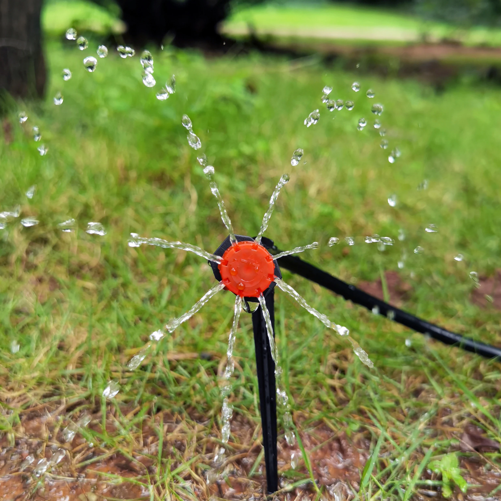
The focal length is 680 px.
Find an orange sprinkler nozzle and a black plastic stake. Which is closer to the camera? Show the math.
Orange sprinkler nozzle: pixel (247, 269), depth ≈ 26.6 cm
Black plastic stake: pixel (267, 389), depth ≈ 30.3 cm
Compare the depths: 26.6 < 30.3
Answer: orange sprinkler nozzle
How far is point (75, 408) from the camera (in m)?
0.364
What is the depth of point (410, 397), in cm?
38.6
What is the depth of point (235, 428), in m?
0.364
